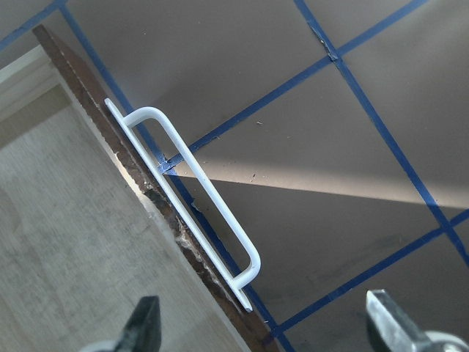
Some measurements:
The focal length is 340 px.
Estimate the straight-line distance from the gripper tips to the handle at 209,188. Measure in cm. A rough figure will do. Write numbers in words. Twelve centimetres.
